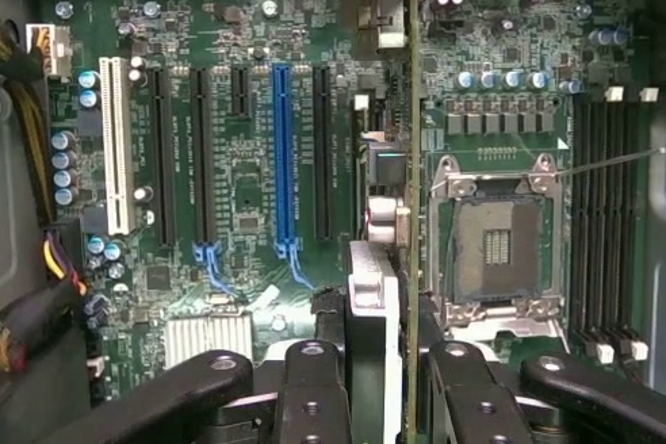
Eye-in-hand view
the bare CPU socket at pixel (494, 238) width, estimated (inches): 2
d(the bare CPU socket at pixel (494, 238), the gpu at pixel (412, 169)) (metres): 0.18
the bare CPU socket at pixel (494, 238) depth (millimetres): 294
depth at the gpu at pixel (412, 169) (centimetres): 13
